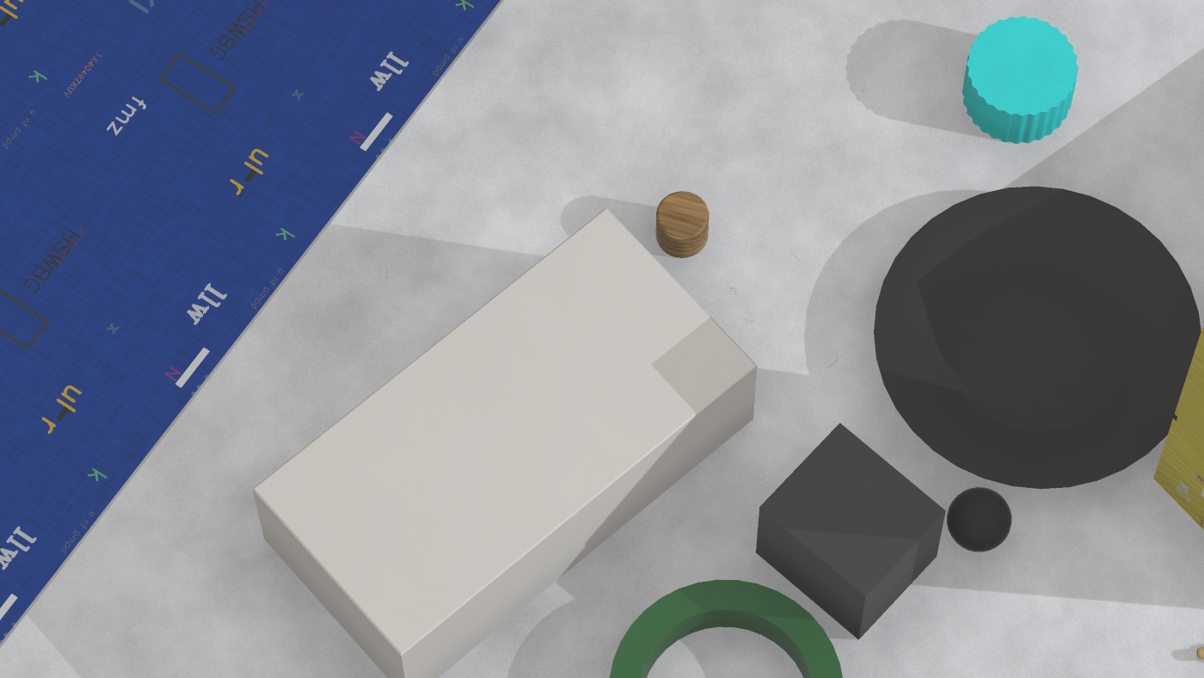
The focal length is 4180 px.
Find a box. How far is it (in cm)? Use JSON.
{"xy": [507, 452], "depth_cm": 185.3}
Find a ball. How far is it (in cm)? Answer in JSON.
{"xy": [979, 519], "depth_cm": 188.1}
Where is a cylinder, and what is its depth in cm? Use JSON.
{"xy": [682, 224], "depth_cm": 194.3}
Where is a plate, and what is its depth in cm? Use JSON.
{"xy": [1036, 336], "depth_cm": 194.1}
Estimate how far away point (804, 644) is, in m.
1.864
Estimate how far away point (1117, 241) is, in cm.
194.9
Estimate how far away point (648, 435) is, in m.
1.856
